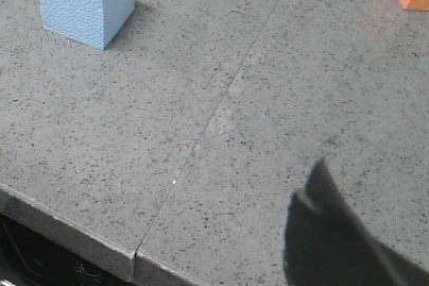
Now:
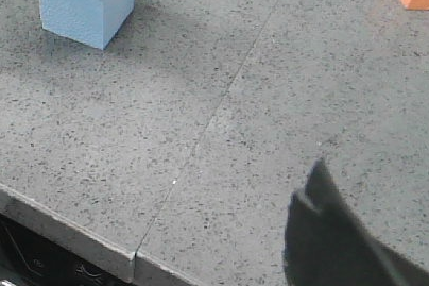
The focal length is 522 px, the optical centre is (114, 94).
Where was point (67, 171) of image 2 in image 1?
[67, 171]
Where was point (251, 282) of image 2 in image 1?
[250, 281]
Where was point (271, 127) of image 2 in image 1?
[270, 127]
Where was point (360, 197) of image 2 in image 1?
[359, 197]
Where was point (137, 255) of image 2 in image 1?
[137, 255]
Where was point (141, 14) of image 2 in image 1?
[141, 14]
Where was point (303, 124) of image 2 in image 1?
[302, 125]
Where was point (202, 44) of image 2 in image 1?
[201, 44]
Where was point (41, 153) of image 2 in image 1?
[42, 153]
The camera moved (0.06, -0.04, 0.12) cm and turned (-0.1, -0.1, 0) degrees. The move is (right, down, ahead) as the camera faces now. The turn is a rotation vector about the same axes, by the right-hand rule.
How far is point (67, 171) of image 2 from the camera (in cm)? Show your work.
In image 1: (67, 171)
Lens distortion: small
Corrected for the turn = (67, 171) rotated by (0.1, 0.1, 0) degrees = (68, 170)
Shift in x = 68 - 67 = 1 px, too small to triangulate
Depth ≈ 35.9 cm
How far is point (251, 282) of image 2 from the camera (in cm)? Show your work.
In image 1: (250, 281)
Lens distortion: small
Corrected for the turn = (250, 281) rotated by (0.1, 0.1, 0) degrees = (251, 280)
Shift in y = 280 - 282 = -2 px, too small to triangulate
Depth ≈ 31.0 cm
